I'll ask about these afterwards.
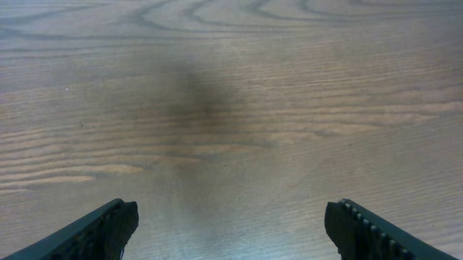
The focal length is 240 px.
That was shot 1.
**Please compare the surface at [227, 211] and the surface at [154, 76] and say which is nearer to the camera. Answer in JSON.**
{"estimate": "surface at [227, 211]"}

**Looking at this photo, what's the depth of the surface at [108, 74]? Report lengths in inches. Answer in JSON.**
{"estimate_in": 13.6}

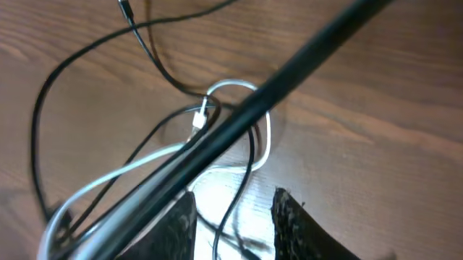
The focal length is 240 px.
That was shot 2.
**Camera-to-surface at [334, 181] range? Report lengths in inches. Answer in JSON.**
{"estimate_in": 9.1}

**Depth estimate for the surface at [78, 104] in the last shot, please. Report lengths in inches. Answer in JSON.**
{"estimate_in": 12.2}

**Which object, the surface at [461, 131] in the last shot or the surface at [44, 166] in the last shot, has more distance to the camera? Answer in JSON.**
{"estimate": "surface at [44, 166] in the last shot"}

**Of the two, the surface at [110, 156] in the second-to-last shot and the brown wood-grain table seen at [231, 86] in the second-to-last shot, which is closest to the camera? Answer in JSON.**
{"estimate": "surface at [110, 156] in the second-to-last shot"}

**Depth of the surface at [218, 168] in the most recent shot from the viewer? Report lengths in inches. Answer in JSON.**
{"estimate_in": 10.3}

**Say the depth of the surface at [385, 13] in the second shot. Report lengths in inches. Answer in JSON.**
{"estimate_in": 8.4}

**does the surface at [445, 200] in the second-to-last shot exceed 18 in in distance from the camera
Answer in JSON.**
{"estimate": false}

